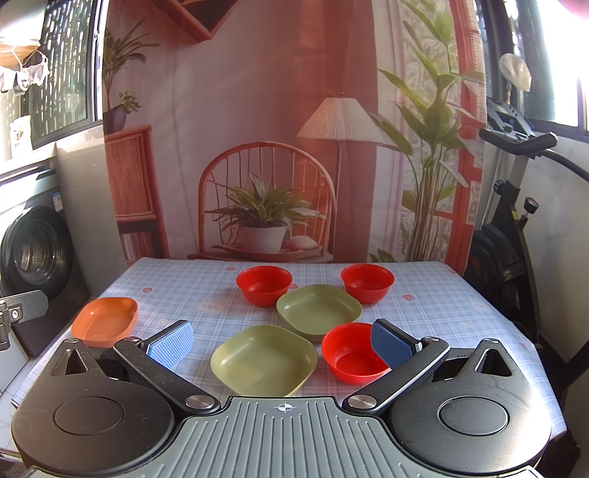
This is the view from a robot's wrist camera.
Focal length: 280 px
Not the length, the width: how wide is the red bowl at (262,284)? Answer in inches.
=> about 4.2 inches
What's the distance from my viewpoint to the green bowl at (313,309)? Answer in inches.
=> about 21.3 inches
